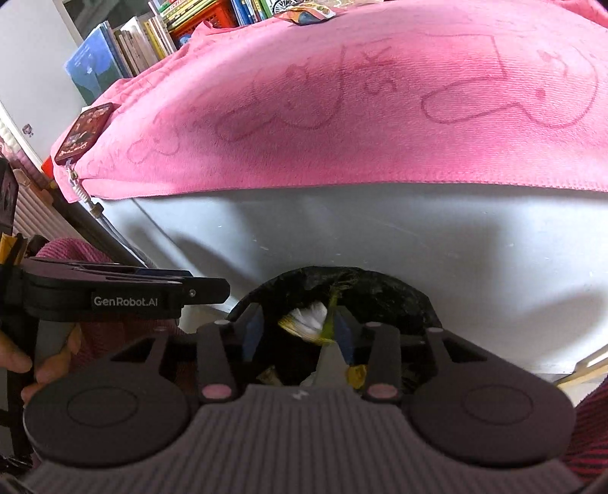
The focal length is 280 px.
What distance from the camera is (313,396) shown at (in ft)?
0.18

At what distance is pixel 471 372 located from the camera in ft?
0.18

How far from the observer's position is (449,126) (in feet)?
0.39

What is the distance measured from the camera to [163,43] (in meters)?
0.61

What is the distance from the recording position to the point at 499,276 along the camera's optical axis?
0.817 ft

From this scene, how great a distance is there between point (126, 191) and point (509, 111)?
0.38 m

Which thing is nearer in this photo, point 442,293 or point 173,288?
point 173,288

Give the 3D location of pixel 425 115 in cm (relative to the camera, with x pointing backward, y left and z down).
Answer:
(-12.0, -6.1, -6.3)

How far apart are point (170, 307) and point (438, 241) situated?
0.23 metres

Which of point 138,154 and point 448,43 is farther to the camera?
point 138,154

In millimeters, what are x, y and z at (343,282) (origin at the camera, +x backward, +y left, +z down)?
(-346, -51, 48)

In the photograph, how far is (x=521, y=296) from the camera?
0.841 ft

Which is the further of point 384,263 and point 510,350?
point 510,350

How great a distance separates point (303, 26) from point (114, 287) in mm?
349

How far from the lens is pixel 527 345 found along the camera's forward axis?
0.34 m

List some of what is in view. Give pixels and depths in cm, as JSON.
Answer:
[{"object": "colourful wrapper", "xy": [304, 13], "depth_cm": 26.9}, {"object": "dark red card", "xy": [83, 133], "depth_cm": 35.0}]

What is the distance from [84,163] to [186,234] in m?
0.22

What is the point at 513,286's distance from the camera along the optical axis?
9.88 inches
